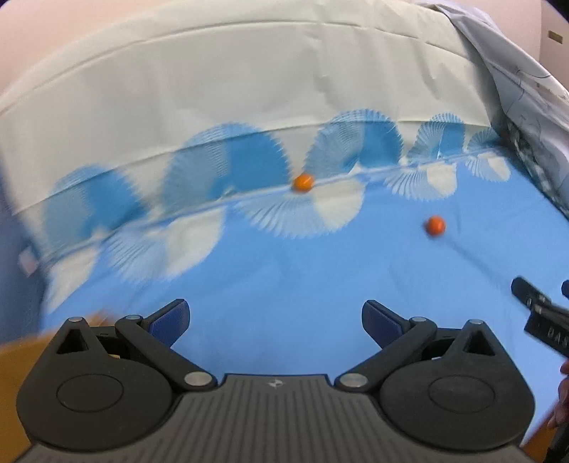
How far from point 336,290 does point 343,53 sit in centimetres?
44.7

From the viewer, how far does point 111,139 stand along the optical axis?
38.3cm

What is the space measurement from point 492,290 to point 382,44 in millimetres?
535

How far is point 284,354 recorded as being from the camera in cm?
32.5

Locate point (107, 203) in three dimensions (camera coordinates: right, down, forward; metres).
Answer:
(-0.334, -0.067, 0.438)

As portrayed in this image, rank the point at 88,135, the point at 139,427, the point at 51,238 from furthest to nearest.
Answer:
the point at 51,238, the point at 88,135, the point at 139,427

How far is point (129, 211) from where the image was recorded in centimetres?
46.3

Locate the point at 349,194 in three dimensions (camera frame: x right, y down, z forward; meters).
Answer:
(0.148, -0.089, 0.525)

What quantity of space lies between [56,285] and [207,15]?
2.016 feet

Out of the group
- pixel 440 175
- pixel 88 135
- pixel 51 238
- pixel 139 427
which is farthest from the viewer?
pixel 440 175

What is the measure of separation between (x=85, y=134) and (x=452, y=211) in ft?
2.438

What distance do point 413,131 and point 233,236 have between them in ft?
1.623

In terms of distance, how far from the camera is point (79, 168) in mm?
383

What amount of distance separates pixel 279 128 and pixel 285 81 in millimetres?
95

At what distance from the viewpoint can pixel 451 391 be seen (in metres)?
0.045

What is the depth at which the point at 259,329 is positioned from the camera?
35.2cm

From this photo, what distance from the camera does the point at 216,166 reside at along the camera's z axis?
1.565ft

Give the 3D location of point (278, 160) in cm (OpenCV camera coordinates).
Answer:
(0.2, -15.4, 51.2)

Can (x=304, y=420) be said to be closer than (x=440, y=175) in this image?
Yes

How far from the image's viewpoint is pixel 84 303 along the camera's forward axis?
38.5 cm

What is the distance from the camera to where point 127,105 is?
364mm

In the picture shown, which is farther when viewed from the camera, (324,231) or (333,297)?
(324,231)

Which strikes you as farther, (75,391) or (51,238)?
(51,238)
